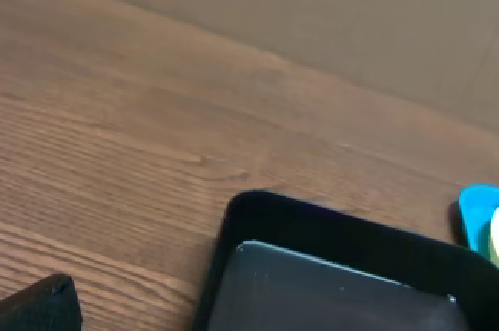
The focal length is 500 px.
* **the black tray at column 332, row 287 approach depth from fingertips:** 175mm
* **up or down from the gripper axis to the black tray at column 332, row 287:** down
